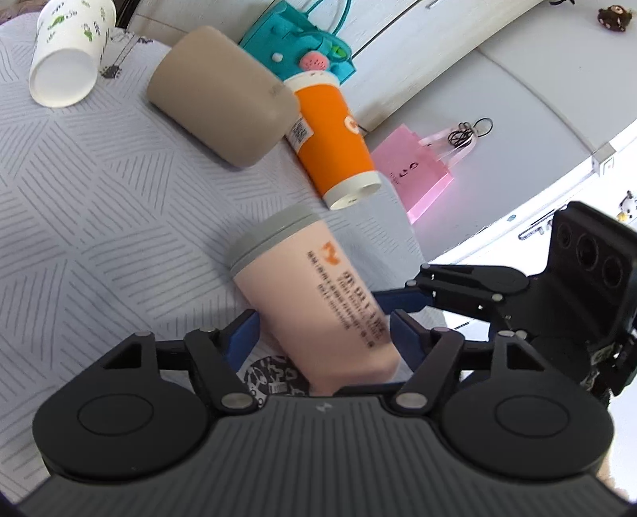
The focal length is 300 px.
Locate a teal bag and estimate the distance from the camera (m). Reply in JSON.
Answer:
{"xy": [302, 52], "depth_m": 0.650}

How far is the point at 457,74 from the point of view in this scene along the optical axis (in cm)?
99.7

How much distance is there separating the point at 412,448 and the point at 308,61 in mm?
811

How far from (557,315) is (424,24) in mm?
1083

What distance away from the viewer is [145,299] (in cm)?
13.2

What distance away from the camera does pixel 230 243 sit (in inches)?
7.58

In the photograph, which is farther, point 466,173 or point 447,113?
point 447,113

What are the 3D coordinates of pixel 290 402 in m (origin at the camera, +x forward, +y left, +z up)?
(0.060, 0.007, -0.035)

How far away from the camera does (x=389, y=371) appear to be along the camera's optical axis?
0.156 meters

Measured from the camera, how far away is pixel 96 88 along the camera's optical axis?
15.7 cm

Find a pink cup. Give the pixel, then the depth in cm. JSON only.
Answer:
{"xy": [314, 306], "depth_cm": 14.5}

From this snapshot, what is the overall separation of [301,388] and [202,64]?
223mm

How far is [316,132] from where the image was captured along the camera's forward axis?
10.82 inches

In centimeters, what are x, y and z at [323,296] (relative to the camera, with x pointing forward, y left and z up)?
(14.6, -0.1, -2.5)

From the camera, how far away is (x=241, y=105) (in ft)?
0.600

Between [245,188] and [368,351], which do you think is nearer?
[368,351]

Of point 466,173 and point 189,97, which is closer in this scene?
point 189,97

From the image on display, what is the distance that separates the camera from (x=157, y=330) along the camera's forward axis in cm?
12.8

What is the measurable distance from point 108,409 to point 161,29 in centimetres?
97.5
